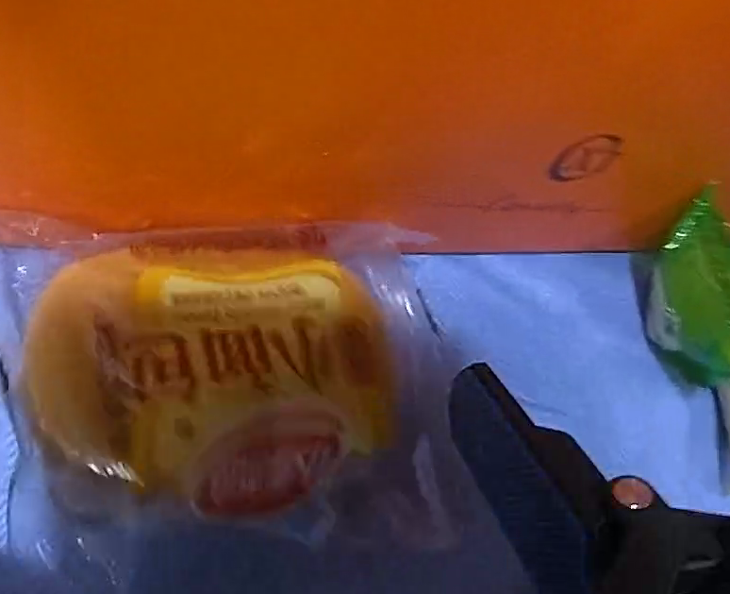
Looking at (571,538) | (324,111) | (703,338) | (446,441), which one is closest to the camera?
(571,538)

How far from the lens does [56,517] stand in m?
0.104

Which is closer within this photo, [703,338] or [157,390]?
[157,390]

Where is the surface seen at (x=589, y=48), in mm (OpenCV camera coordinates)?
(44, -43, 96)

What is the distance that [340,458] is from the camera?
0.327 ft

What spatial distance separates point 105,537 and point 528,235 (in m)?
0.137

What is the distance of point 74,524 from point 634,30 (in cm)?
14.8

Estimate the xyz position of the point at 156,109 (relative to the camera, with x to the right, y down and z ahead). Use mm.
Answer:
(-34, -31, 88)

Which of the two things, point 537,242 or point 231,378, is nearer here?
point 231,378

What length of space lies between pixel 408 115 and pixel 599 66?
0.040 metres

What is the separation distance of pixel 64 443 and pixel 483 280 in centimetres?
12.6

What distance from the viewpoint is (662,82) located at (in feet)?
0.360

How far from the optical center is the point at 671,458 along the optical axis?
176 mm

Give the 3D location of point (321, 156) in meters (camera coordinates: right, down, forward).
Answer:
(-0.008, -0.027, 0.110)

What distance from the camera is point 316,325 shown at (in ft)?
0.339

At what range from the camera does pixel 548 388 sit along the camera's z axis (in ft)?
0.548

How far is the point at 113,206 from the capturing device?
0.367 feet

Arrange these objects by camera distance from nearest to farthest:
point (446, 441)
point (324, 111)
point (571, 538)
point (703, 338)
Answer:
point (571, 538) < point (324, 111) < point (446, 441) < point (703, 338)

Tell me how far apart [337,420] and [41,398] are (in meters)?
0.050

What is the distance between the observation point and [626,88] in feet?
0.360

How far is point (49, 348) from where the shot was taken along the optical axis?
8.6cm

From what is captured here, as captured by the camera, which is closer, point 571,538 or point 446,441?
point 571,538

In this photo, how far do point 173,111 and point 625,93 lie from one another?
0.093 metres
